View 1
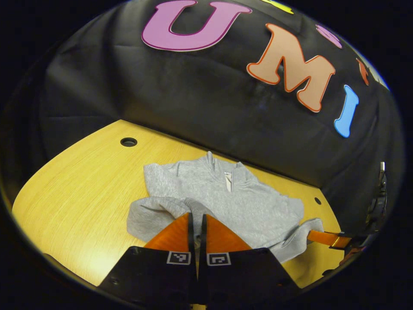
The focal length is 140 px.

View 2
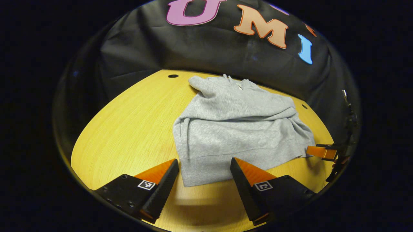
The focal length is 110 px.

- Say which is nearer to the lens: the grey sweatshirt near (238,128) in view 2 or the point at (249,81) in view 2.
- It's the grey sweatshirt near (238,128) in view 2.
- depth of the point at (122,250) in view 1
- Close to 13.3 cm.
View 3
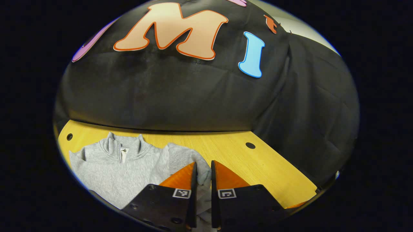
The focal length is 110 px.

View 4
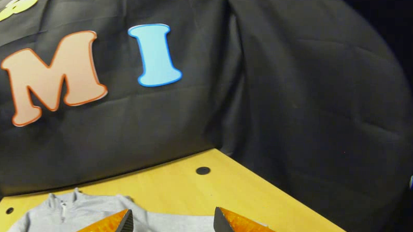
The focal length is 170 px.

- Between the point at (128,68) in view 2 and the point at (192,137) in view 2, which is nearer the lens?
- It looks like the point at (192,137) in view 2 is nearer.
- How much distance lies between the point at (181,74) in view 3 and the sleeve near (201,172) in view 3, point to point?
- Roughly 28.2 cm.
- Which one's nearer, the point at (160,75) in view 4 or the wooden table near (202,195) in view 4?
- I'd say the wooden table near (202,195) in view 4.
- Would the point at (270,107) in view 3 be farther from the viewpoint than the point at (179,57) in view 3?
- yes
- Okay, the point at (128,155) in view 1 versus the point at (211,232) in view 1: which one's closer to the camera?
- That would be the point at (211,232) in view 1.
